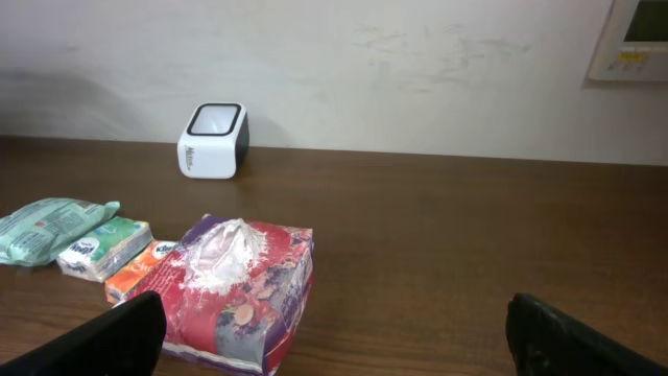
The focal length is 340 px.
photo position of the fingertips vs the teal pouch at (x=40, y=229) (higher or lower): lower
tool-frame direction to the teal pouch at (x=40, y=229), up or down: down
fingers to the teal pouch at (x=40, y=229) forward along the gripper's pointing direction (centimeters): 21.9
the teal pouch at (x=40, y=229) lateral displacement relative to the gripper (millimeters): left 298
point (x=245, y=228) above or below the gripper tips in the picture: above
